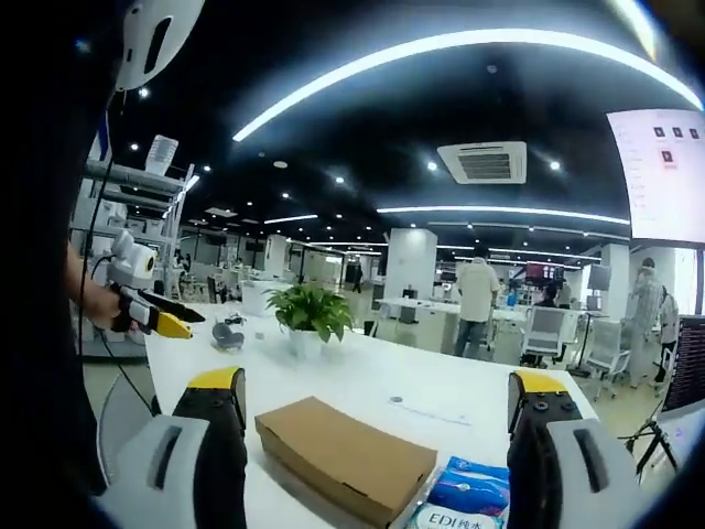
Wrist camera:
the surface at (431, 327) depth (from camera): 3.26 m
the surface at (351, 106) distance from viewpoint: 1.95 m
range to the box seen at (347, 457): 0.26 m
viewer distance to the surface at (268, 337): 1.06 m
